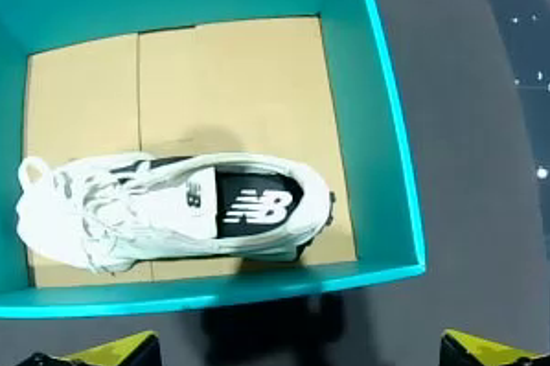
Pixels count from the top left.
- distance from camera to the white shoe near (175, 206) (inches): 11.1
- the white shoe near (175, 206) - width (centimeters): 7.9
